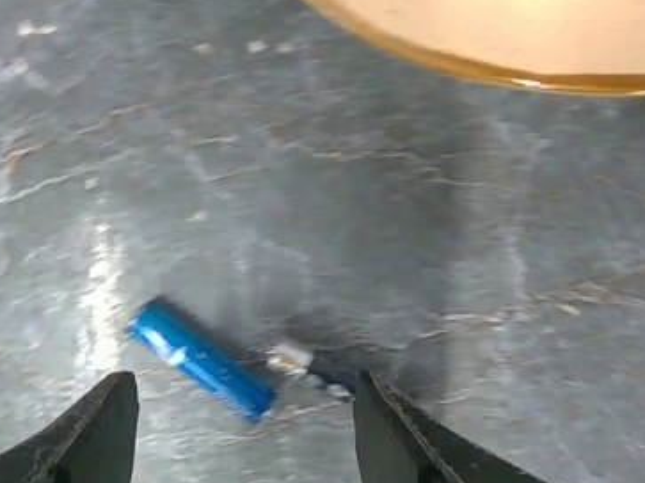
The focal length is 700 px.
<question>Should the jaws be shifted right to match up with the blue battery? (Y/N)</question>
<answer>N.</answer>
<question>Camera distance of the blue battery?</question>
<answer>Approximately 17.9 centimeters.</answer>
